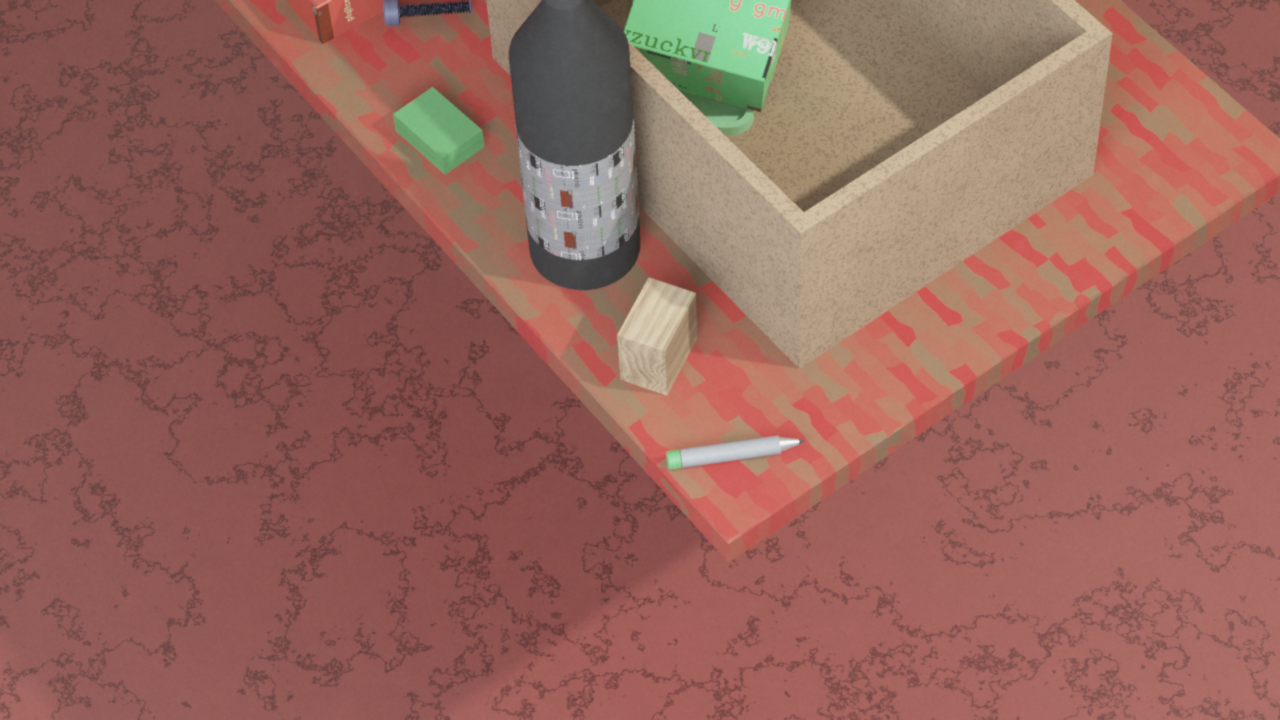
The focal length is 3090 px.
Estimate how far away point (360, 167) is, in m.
3.30
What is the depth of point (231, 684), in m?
2.95
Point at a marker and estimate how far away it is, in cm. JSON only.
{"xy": [729, 451], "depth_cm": 230.3}
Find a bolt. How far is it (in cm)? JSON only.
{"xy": [417, 10], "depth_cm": 256.2}
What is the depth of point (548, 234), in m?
2.36
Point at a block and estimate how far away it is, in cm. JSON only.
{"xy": [438, 130], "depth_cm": 247.9}
